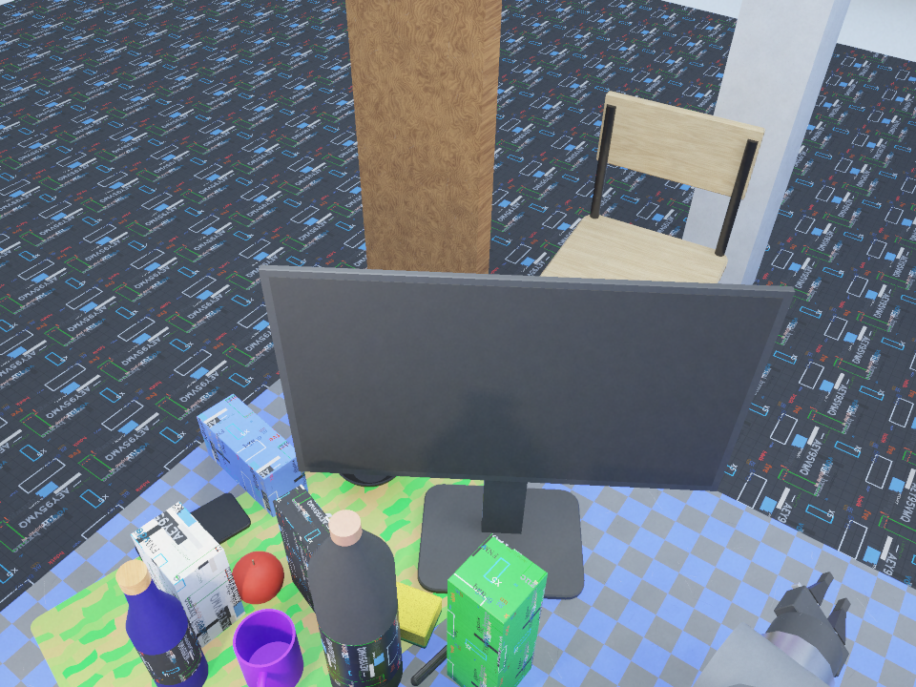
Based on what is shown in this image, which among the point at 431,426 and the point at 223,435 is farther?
the point at 223,435

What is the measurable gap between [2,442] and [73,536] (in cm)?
44.9

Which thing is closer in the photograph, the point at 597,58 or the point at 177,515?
the point at 177,515

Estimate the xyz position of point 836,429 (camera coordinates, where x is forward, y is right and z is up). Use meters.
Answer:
(2.415, 1.140, -0.260)

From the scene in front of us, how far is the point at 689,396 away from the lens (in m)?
0.880

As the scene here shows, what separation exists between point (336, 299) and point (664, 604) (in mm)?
592

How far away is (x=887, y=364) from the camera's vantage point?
8.596ft

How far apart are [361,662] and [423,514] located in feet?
0.942

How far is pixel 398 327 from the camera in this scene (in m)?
0.831

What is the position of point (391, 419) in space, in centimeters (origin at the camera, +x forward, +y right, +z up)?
(93.1, -7.7, -8.8)

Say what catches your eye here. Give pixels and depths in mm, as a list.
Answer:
- bottle (160,630): 843 mm

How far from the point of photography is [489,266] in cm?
297.0

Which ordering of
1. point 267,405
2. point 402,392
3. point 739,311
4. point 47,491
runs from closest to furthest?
point 739,311 < point 402,392 < point 267,405 < point 47,491

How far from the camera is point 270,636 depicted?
978mm

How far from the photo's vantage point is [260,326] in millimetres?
2715

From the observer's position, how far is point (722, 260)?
2.262 metres

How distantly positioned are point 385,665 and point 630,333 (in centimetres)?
45.2

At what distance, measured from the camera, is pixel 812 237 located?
3.132 metres
